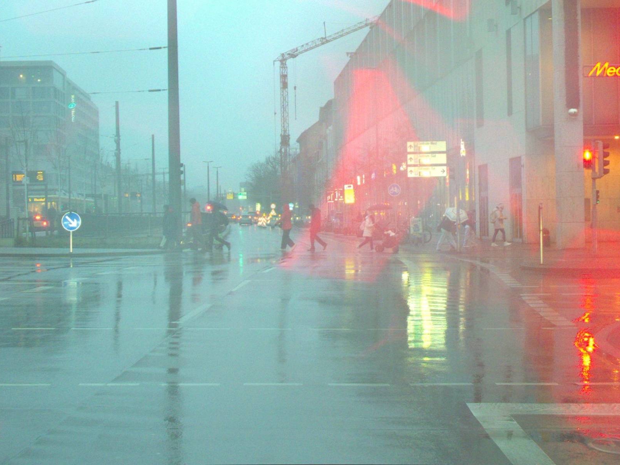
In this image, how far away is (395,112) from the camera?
196 ft

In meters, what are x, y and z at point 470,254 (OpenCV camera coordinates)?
(7.20, 0.97, 59.67)

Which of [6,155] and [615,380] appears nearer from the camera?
[615,380]

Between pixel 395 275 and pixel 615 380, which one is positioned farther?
pixel 395 275

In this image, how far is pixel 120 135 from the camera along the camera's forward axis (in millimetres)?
42578

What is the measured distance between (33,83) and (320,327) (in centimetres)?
2229

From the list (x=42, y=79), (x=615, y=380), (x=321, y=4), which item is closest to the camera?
(x=615, y=380)

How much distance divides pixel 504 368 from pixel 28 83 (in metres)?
26.8

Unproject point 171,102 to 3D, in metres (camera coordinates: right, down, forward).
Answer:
(-4.44, -4.15, 42.56)

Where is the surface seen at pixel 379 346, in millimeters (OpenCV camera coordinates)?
(3112, 5081, 59772)

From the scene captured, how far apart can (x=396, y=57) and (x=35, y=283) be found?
23310mm

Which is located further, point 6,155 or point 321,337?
point 321,337

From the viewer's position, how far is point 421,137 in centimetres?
6495

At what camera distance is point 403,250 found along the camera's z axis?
59982mm

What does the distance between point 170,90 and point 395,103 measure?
1411cm

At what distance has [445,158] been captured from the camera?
5965 centimetres

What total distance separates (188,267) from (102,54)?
9321mm

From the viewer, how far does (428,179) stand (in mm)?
59781

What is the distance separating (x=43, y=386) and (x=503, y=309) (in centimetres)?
2436

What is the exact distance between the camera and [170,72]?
4270 cm

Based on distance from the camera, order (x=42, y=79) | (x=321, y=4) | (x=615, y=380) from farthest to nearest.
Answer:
(x=321, y=4) > (x=42, y=79) > (x=615, y=380)

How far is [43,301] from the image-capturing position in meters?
42.3

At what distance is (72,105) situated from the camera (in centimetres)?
4227
